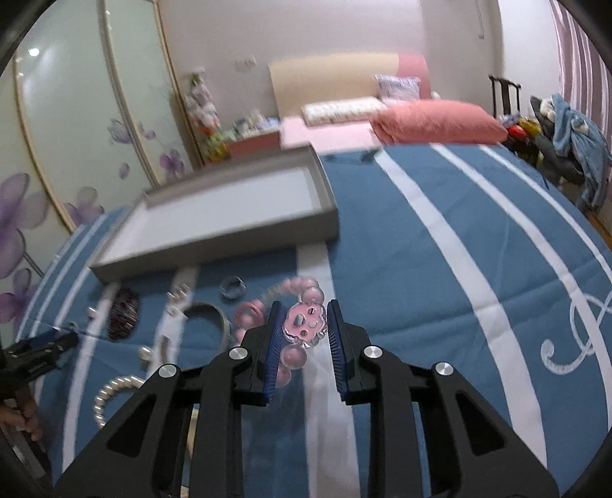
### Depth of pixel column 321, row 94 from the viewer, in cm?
172.2 cm

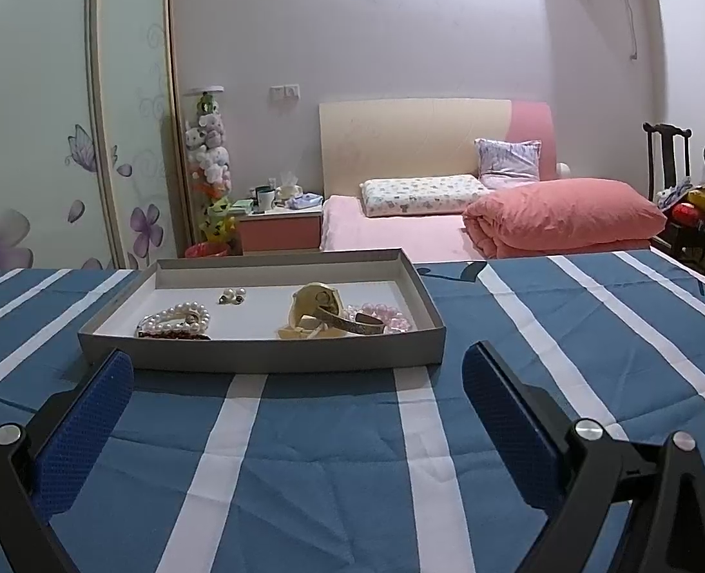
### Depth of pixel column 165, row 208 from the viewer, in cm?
200.1 cm

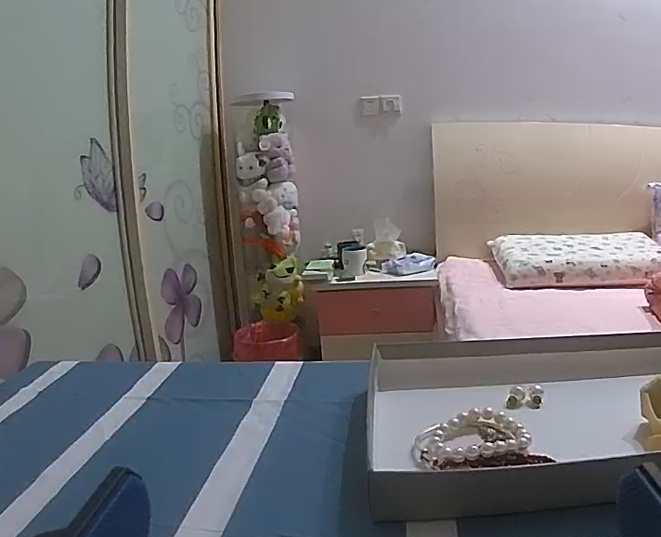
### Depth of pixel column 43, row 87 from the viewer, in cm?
115.7 cm

